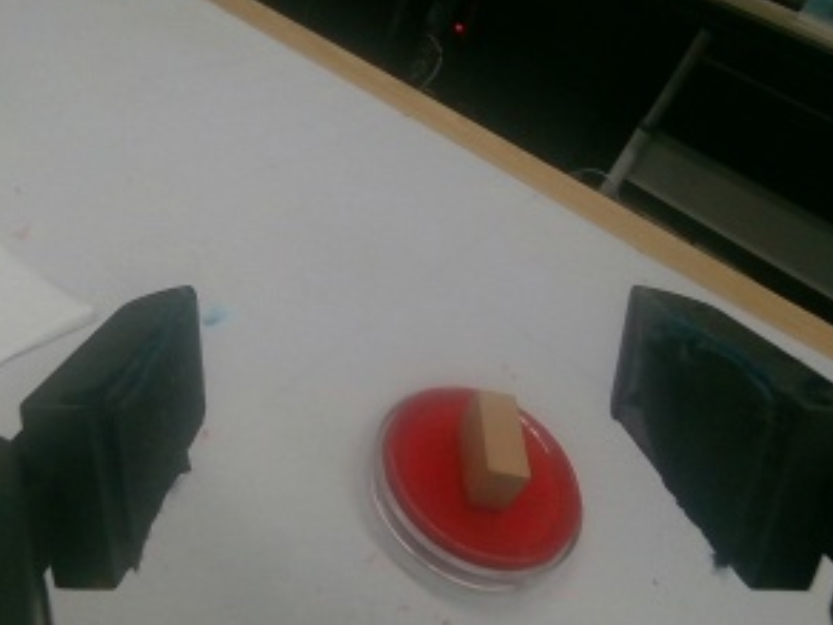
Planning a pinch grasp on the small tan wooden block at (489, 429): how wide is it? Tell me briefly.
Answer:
The width across the small tan wooden block at (489, 429) works out to 2 centimeters.
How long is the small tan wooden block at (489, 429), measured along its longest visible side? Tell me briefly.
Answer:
Along its longest axis, the small tan wooden block at (489, 429) measures 4 centimeters.
